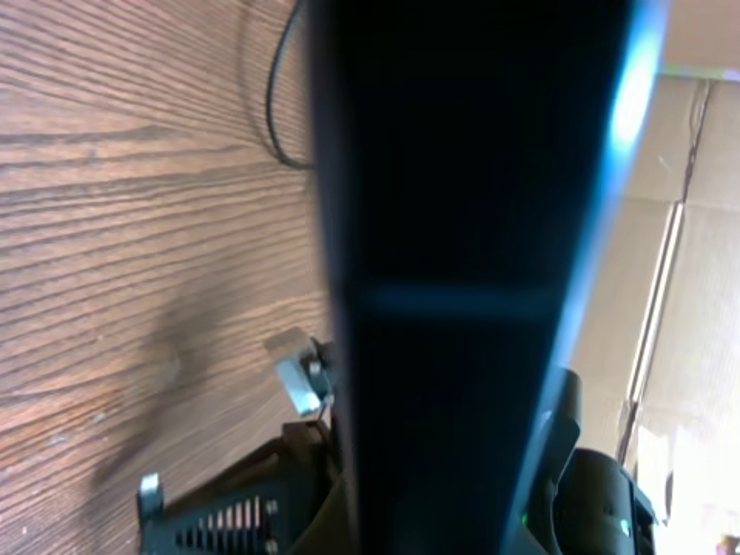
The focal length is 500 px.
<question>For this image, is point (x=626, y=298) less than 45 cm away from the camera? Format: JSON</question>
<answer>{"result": false}</answer>
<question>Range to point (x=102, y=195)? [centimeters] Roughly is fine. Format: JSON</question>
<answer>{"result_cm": 24}</answer>
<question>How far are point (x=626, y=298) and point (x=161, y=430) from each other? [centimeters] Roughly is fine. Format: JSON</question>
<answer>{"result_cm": 85}</answer>
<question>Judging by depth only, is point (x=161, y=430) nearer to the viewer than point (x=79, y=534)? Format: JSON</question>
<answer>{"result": false}</answer>
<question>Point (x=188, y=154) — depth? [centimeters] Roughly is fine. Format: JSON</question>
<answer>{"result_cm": 29}</answer>
